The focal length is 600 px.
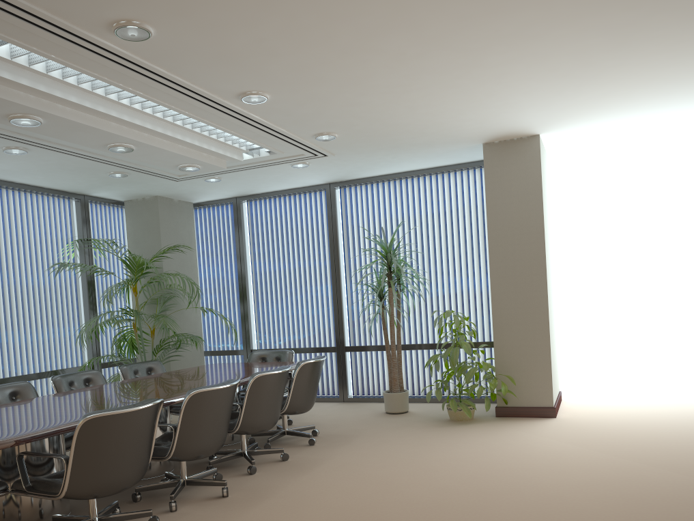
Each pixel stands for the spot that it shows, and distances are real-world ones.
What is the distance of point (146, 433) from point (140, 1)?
2.46 m

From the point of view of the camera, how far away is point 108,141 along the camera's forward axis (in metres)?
5.15

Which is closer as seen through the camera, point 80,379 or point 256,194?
point 80,379

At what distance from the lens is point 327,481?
180 inches

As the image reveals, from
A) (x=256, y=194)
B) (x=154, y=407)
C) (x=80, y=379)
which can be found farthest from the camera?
(x=256, y=194)

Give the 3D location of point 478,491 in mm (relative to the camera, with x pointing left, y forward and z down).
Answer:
(-927, 4106, 1625)

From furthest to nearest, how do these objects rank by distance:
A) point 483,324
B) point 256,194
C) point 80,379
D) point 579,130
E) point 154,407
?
point 256,194 > point 483,324 > point 579,130 > point 80,379 > point 154,407

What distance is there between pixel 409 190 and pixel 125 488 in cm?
555

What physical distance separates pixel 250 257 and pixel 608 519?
6.58m

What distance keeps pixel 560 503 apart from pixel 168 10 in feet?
12.4

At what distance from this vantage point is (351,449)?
5.53 metres

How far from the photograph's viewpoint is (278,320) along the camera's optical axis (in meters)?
8.86

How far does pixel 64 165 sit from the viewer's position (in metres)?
6.58

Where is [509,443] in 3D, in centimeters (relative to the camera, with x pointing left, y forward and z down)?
(-149, 539, 168)

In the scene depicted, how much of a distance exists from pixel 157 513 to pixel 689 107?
5.94 meters

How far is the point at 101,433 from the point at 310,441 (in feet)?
8.99

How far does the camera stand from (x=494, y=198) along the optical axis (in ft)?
22.1

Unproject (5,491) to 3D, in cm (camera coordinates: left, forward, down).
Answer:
(211, 358, 142)

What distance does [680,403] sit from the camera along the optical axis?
6.69m

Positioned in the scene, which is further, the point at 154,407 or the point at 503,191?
the point at 503,191

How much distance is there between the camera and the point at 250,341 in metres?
8.85

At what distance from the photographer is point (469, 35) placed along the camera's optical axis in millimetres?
4027

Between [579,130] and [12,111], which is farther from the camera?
[579,130]
